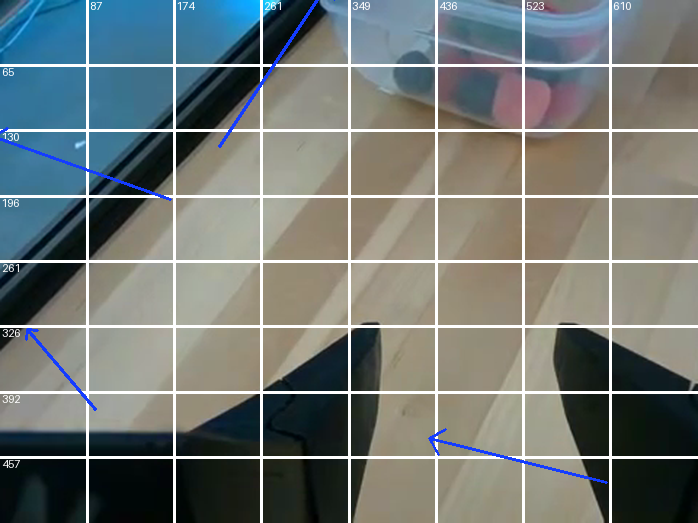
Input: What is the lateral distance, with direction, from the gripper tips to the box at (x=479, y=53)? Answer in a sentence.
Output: The left-right offset of the box at (x=479, y=53) with respect to the end effector is 19 mm right.
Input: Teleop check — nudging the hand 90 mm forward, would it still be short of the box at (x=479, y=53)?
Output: Yes
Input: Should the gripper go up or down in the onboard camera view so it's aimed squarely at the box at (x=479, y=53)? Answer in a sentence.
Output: In my own camera frame, to point at the box at (x=479, y=53) I have to go up.
